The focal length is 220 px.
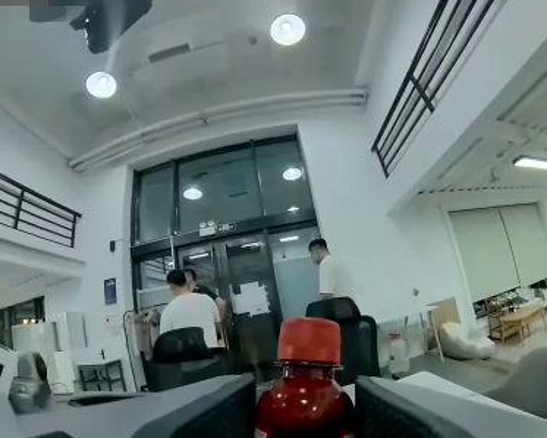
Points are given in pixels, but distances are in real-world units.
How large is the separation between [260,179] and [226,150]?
3.298ft

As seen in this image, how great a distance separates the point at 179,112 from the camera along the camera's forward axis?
426.0 cm

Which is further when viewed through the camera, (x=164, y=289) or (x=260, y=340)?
(x=164, y=289)

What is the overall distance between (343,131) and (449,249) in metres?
2.89

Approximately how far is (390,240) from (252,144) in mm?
3150

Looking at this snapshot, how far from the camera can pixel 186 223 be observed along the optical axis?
401.5cm

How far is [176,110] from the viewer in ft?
13.83

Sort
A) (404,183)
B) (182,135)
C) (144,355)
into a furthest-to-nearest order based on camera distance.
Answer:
(182,135) > (144,355) > (404,183)

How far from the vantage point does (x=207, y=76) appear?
371.1cm

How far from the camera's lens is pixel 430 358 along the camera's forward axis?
7.022 ft

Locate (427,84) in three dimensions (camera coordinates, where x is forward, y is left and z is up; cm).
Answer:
(209.8, -167.0, 166.2)

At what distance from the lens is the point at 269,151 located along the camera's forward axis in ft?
14.51

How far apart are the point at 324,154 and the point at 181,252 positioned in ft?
9.88

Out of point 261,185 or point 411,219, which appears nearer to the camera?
point 411,219

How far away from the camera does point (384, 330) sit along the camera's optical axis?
8.149 feet

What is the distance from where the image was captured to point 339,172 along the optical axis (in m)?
3.74

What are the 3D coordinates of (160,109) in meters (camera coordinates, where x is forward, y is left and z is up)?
(4.108, 2.179, 2.161)

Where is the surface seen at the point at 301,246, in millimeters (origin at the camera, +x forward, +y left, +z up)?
(3612, -452, -453)

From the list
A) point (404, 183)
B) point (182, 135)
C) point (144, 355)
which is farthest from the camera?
point (182, 135)

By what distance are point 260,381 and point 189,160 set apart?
4287 mm

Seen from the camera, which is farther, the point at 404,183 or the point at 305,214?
the point at 305,214

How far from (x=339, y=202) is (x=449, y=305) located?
2497 millimetres

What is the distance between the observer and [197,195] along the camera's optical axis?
13.833 ft
